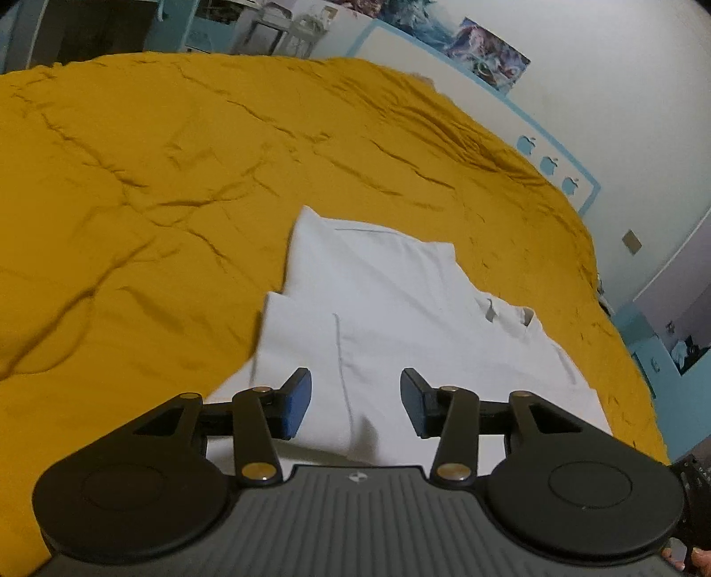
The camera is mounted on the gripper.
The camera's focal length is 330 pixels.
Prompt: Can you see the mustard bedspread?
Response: Yes.

